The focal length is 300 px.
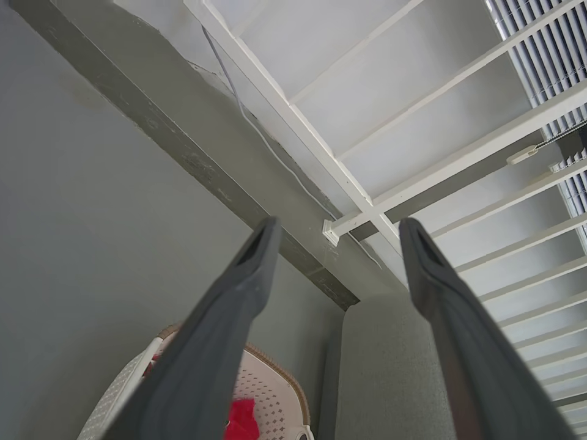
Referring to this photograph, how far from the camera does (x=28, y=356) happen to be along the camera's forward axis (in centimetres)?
39.2

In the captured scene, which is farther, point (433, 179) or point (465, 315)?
point (433, 179)

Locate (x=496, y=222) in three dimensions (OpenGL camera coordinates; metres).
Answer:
(0.730, -0.011, -1.002)

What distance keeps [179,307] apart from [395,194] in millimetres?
606

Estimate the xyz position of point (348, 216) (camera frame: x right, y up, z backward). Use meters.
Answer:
(0.174, 0.013, -0.925)

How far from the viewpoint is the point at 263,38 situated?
85.7 cm

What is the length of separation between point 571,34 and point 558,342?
44.37 inches

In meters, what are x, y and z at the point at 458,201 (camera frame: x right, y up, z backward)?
(0.594, 0.065, -1.016)

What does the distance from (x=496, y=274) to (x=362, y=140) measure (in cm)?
82.1

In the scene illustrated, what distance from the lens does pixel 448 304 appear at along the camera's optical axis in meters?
0.070

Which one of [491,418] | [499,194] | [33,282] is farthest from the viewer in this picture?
[499,194]

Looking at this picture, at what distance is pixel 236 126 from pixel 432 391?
76.5 cm

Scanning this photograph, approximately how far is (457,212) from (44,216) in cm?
112.3

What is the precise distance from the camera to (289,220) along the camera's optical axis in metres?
0.826

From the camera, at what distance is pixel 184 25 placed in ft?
2.556

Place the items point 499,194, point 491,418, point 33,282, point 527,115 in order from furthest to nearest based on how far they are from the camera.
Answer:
point 499,194 > point 527,115 > point 33,282 > point 491,418

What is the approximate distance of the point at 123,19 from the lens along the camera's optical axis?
693 mm

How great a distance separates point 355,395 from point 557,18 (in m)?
0.893

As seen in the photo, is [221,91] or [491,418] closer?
[491,418]

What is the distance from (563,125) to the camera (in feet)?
2.332

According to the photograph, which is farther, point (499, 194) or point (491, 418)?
point (499, 194)

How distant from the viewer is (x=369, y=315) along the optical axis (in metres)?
0.688

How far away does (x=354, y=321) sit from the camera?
707 mm
